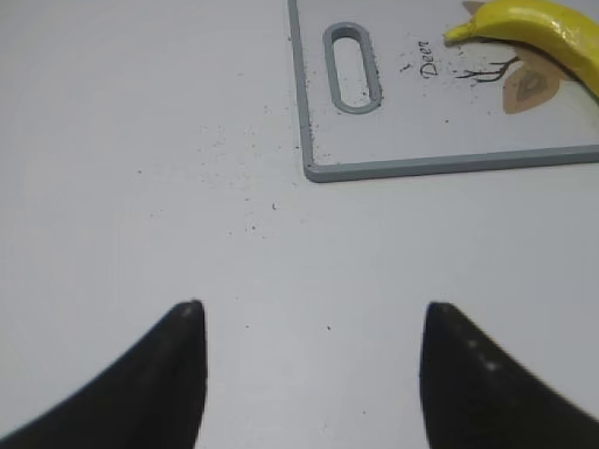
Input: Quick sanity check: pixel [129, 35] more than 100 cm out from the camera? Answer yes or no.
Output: No.
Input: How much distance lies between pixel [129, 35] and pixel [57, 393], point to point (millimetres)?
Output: 318
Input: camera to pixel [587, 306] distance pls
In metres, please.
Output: 0.358
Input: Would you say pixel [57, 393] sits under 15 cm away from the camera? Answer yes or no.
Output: No.
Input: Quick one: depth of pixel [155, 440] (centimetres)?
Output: 8.9
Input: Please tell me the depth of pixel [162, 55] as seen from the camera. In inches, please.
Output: 19.5
